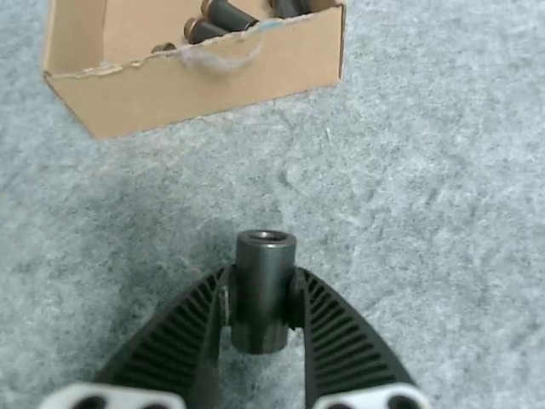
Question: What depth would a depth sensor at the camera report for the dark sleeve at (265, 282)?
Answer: 11.3 cm

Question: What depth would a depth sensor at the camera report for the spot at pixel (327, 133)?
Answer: 21.1 cm

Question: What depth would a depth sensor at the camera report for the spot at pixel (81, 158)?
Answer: 22.1 cm

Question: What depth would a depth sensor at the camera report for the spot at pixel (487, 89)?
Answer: 21.5 cm

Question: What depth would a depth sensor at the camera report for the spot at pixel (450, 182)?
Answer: 18.8 cm

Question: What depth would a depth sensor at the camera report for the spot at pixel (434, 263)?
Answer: 16.9 cm

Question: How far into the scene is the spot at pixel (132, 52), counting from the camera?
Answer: 26.1 cm

